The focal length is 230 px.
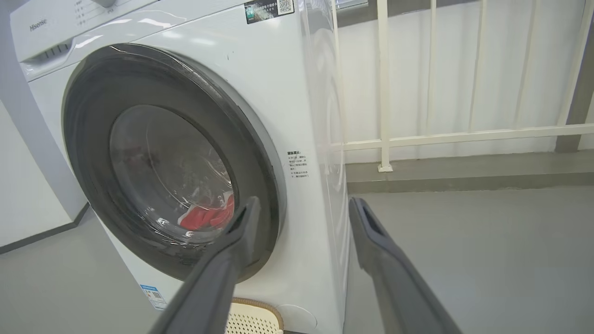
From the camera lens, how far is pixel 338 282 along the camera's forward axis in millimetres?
477

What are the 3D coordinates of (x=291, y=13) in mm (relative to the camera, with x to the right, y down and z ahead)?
(-6, -189, 278)

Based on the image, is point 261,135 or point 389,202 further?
point 389,202

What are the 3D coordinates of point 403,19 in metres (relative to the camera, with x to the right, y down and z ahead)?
(0.453, -0.618, 0.940)

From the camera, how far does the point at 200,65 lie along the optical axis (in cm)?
32.7

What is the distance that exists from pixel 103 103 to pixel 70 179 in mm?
1594

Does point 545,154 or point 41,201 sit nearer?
point 545,154

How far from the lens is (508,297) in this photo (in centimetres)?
54.7

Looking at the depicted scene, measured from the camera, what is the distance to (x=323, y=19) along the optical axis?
43.0 cm

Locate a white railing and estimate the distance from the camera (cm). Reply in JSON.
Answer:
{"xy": [384, 84], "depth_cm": 100.6}

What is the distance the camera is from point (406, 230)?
2.786ft

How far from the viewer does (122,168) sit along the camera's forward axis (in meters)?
0.481

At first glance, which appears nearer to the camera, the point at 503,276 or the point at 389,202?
the point at 503,276

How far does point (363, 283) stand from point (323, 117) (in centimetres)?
52.2

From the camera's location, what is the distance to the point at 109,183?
47.9 cm

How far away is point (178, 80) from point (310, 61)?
18.3 centimetres

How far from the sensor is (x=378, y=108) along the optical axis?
108.9cm

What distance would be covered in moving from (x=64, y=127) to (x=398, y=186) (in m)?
1.170
